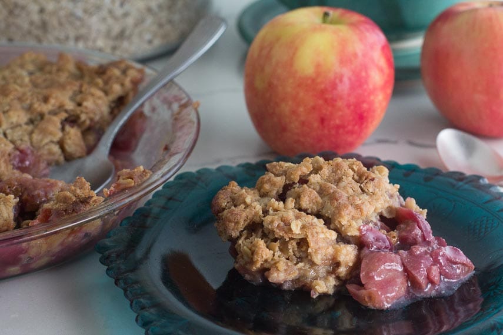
(1) Which has the lower depth value, the red and yellow apple located at 318,80 or the oat crumble crust located at 305,220?
Solution: The oat crumble crust.
(2) I wonder if the metal serving spoon located at 171,69 is further away from the camera than the surface at 21,213.
Solution: Yes.
(3) Find the real distance, not the image one, between the metal serving spoon located at 171,69 and the red and yellow apple located at 318,80.
Solution: 3.2in.
(4) How far off is the surface at 135,0 from whoever took this picture?
Solution: 24.7in.
(5) How far does the surface at 496,223 lie from the point of view of this shot?
Solution: 17.9in.
(6) Using depth, how far is the surface at 21,213 from the oat crumble crust located at 305,220?
Solution: 5.1in.
(7) How far is the surface at 496,223 located from the surface at 135,0?
Solution: 11.1in.
